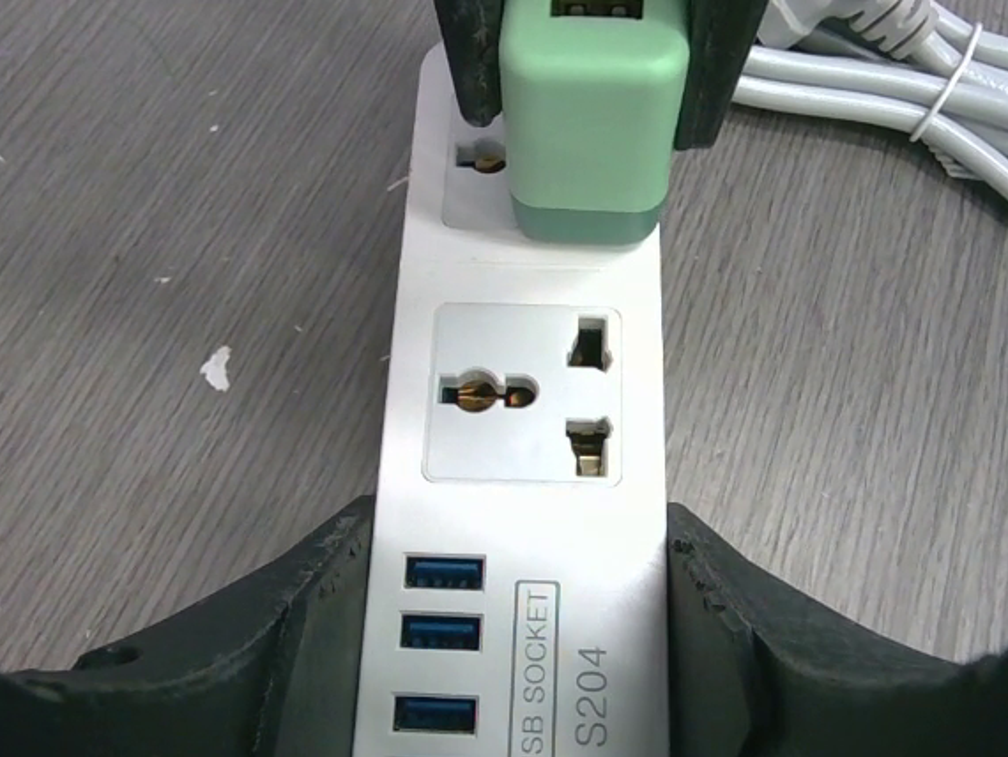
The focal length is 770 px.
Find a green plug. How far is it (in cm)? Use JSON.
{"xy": [591, 52], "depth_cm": 10.0}
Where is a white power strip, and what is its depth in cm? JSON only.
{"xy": [513, 655], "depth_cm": 11.9}
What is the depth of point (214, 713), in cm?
7.0
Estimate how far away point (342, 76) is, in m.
0.202
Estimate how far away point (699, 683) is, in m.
0.105
